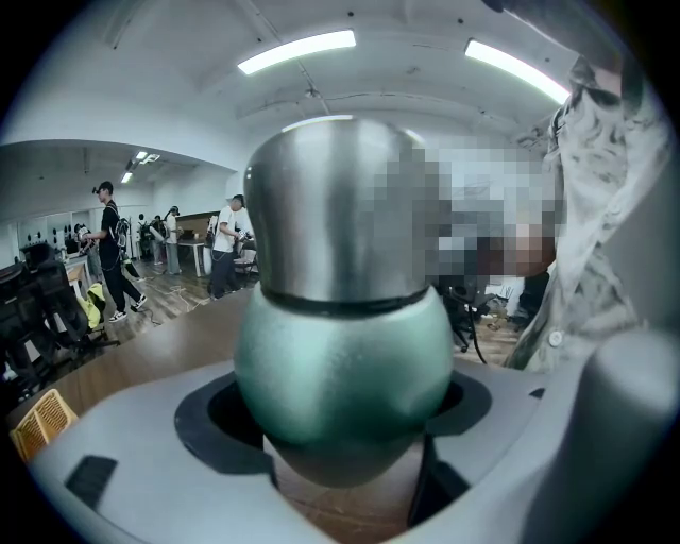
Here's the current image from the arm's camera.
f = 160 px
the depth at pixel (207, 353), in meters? about 0.32 m
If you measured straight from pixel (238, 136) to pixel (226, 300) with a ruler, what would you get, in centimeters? about 357 cm
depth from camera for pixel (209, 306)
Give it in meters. about 0.53 m
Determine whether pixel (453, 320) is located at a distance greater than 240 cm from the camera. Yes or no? no
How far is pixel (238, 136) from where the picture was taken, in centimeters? about 224 cm
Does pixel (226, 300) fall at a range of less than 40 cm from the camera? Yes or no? no
